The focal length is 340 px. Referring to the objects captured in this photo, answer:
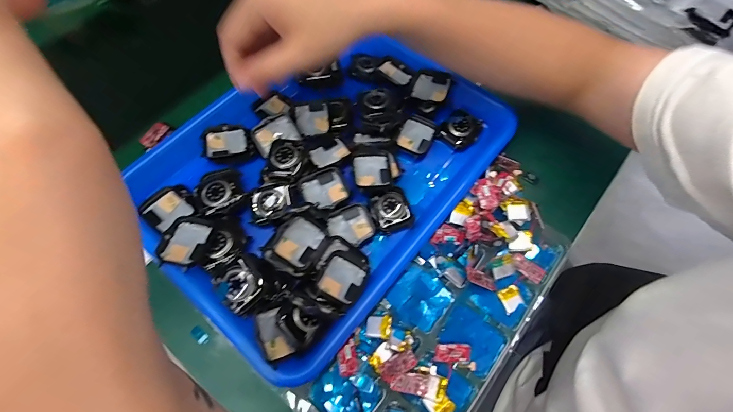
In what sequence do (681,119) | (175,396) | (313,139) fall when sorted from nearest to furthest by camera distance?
(175,396)
(681,119)
(313,139)

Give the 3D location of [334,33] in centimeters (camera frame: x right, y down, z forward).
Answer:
(-2.4, -12.8, 25.0)

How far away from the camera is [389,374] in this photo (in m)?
0.261

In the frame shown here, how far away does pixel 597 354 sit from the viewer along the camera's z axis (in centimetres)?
24.9

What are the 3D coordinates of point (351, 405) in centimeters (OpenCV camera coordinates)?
(-1.2, 15.8, 26.7)

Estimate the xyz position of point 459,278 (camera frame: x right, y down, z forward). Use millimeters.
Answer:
(82, 64, 298)

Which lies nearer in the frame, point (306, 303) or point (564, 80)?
point (306, 303)

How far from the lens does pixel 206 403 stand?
12.8 centimetres

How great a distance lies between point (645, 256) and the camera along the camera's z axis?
1.924 feet

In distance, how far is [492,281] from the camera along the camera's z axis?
302 millimetres

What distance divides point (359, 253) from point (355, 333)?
6.6 centimetres

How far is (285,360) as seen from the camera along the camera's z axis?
0.814 ft

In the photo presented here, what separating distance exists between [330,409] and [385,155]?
0.730ft

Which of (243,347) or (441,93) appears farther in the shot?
(441,93)

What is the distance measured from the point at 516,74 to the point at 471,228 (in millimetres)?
140

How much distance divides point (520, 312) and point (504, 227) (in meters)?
0.075

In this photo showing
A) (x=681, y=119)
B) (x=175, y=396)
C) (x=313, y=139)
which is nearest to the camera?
(x=175, y=396)

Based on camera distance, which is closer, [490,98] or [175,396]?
[175,396]

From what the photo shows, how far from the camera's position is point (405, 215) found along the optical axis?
12.10 inches

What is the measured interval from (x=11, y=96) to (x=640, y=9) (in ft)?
1.642

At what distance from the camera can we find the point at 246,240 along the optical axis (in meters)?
0.296

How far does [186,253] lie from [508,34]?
12.23 inches

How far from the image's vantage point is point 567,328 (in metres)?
0.396
